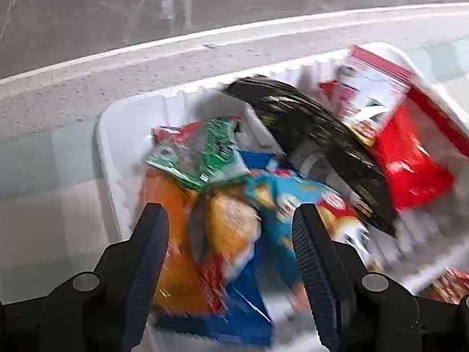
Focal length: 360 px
Query: Planning a pinch grasp on the small packet @ (199, 153): how wide is it? (in inches) A rough figure will do.
Result: 2 inches
Query: For the log: distance between the white basket @ (442, 239) and the small packet @ (199, 153)? (in inches) A rough figure will do.
Result: 7 inches
